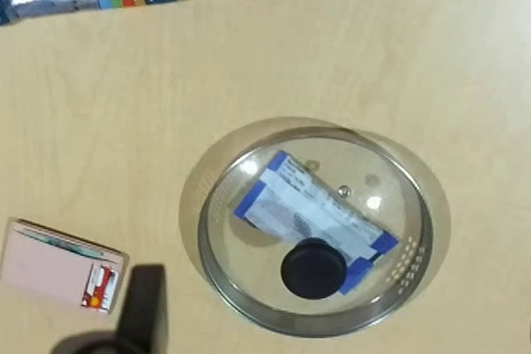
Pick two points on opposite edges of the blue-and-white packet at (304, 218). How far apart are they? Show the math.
Physical span: about 13.5 cm
Endpoints: (255, 179), (368, 269)
Apparent span = sqrt((368 - 255)^2 + (269 - 179)^2) = 144 px
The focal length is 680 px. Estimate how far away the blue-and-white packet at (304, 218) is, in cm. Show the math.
Distance = focal length * physical span / apparent span = 680 * 13.5 / 144 = 63.8 cm
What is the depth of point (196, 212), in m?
0.629
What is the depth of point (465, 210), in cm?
60.3
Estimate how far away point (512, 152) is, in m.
0.575
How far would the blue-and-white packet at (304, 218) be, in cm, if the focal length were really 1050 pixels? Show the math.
Distance = focal length * physical span / apparent span = 1050 * 13.5 / 144 = 98.4 cm
